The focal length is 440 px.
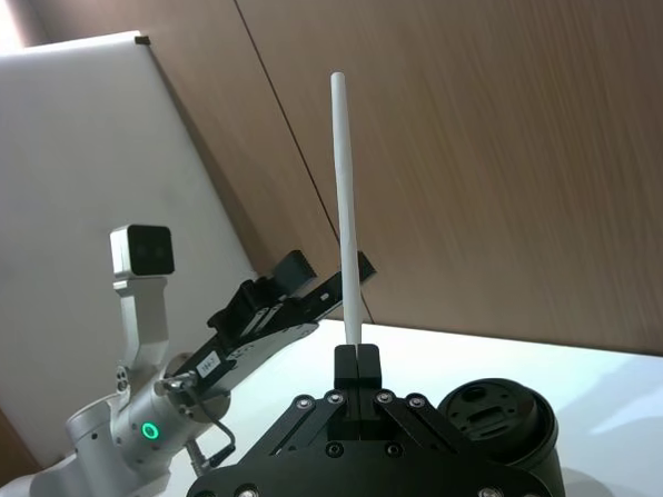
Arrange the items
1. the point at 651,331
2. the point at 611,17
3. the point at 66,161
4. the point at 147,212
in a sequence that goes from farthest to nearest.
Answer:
the point at 147,212
the point at 66,161
the point at 651,331
the point at 611,17

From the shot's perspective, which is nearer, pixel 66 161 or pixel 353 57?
pixel 353 57

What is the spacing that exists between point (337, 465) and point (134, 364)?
0.283 m

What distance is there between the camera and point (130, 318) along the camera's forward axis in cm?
33.8

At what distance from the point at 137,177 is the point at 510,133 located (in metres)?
0.701

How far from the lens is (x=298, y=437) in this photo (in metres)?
0.138

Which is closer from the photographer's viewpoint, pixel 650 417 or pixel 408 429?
pixel 408 429

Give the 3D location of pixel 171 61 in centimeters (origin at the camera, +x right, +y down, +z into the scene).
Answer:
(-31.5, -37.0, 86.0)

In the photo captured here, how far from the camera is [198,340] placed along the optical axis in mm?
931

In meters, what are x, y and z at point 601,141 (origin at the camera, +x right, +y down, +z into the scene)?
(0.241, -0.096, 0.390)

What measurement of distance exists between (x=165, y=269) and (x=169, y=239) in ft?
0.089

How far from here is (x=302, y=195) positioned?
75.9cm

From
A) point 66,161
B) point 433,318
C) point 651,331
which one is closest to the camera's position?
point 651,331

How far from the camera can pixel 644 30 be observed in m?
0.334

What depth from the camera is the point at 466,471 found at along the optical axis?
10.3 centimetres

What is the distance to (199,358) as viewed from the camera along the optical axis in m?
0.291

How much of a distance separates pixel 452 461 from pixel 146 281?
0.975 ft

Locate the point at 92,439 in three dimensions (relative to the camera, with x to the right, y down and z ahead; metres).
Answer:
(-0.191, 0.153, 0.343)

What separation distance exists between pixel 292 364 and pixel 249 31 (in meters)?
0.539

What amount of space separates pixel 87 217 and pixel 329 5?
0.575m

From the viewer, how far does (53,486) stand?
0.334m

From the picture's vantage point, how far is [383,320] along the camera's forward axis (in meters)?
0.761
